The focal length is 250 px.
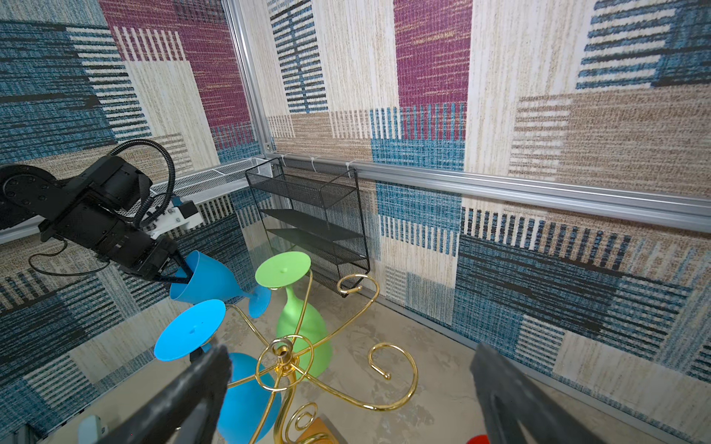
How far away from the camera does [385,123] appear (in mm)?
548

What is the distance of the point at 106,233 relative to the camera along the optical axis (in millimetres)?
372

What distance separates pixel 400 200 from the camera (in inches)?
24.18

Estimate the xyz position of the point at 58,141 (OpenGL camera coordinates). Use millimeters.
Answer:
(-598, 149, -508)

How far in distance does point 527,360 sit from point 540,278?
0.204 meters

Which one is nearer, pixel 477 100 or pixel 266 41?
pixel 477 100

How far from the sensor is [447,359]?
0.572m

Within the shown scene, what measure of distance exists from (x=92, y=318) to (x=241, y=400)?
587 mm

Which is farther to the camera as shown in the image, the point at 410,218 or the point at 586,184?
the point at 410,218

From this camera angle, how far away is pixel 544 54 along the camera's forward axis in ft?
1.143

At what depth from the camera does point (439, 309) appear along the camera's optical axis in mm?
664

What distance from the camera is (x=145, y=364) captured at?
2.326ft

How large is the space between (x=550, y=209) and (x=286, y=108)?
674mm

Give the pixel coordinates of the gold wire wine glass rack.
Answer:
(286, 355)

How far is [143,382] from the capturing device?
2.002ft

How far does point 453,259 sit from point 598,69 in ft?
1.266

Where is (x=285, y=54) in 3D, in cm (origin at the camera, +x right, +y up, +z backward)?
(-17.1, 39.8, -64.7)

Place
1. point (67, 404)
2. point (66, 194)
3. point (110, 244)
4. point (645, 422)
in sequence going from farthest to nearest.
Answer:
1. point (67, 404)
2. point (645, 422)
3. point (110, 244)
4. point (66, 194)
